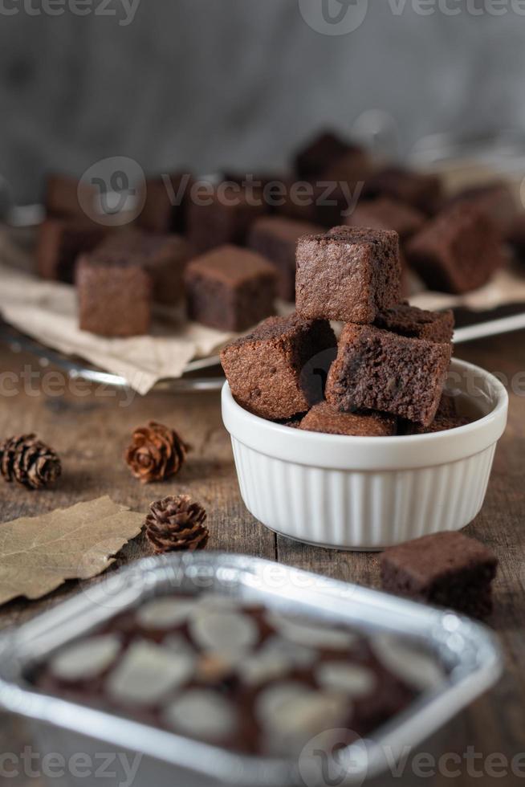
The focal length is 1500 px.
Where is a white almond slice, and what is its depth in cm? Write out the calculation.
Position in the image: (311, 632)
Edges: (268, 621), (354, 643)
Span in pixels = sqrt((354 - 268)^2 + (643 - 621)^2) = 89 px
True span: about 2.2 cm
Distance = focal length * true span / span in pixels = 1500 * 2.2 / 89 = 37.1 cm
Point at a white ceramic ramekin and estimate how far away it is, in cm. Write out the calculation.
Position in the image: (369, 473)
Edges: (242, 490), (492, 456)
Span in pixels = sqrt((492 - 242)^2 + (490 - 456)^2) = 252 px
True span: about 7.8 cm
Distance = focal length * true span / span in pixels = 1500 * 7.8 / 252 = 46.4 cm
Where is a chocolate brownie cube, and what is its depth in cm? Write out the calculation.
Position in the image: (388, 373)
Edges: (332, 365), (443, 381)
Span in pixels = sqrt((443 - 332)^2 + (381 - 365)^2) = 112 px
True span: about 3.4 cm
Distance = focal length * true span / span in pixels = 1500 * 3.4 / 112 = 45.5 cm
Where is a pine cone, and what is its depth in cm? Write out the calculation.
Position in the image: (177, 524)
Edges: (146, 521), (207, 528)
Span in pixels = sqrt((207 - 146)^2 + (528 - 521)^2) = 61 px
True span: about 1.9 cm
Distance = focal length * true span / span in pixels = 1500 * 1.9 / 61 = 46.7 cm
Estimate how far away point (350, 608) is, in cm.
38.7
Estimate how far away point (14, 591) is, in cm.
44.7
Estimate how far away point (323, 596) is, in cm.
39.0
